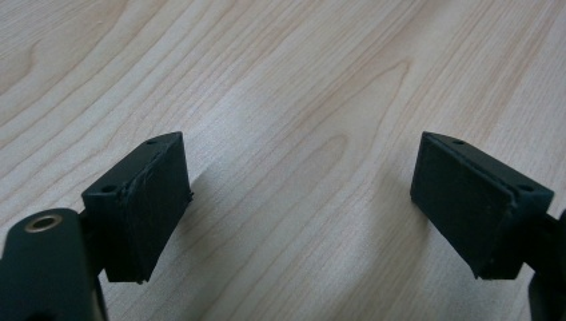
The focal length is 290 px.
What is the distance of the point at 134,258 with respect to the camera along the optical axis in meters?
0.066

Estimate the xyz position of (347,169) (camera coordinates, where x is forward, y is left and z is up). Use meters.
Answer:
(0.115, -0.025, -0.003)

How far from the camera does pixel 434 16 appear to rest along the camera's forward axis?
0.148 m

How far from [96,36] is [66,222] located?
11.3cm

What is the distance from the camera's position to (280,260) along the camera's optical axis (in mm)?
101

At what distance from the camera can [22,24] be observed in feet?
0.458

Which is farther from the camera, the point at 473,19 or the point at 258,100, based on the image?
the point at 473,19

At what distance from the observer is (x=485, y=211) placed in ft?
0.229

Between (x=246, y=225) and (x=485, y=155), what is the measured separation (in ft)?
0.254

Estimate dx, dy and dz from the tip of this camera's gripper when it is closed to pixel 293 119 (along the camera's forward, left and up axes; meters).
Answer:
(0.015, 0.001, 0.013)

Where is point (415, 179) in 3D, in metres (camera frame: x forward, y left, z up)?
(0.101, -0.046, -0.007)

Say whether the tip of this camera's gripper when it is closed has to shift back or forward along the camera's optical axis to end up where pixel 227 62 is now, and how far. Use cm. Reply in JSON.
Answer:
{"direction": "forward", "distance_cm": 2.6}

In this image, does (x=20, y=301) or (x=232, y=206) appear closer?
(x=20, y=301)

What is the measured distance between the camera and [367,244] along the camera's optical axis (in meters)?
0.104

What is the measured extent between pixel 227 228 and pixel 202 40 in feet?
0.295

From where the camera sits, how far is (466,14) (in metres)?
0.149

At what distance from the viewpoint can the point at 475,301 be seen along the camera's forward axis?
98mm

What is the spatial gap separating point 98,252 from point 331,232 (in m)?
0.072

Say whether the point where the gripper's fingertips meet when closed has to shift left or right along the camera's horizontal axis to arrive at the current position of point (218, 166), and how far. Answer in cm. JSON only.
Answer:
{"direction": "left", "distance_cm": 3.0}

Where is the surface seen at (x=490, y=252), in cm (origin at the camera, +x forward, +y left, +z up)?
(6.9, -5.0, -2.2)

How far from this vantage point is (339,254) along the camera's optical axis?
103mm

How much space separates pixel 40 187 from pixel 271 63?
0.106m

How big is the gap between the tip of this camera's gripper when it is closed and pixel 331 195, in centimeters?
2.3

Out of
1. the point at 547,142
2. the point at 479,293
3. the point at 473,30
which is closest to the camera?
the point at 479,293

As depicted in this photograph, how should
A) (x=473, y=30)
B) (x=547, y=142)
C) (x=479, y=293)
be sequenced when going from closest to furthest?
(x=479, y=293)
(x=547, y=142)
(x=473, y=30)

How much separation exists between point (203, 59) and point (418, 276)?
0.412ft

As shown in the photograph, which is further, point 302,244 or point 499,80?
point 499,80
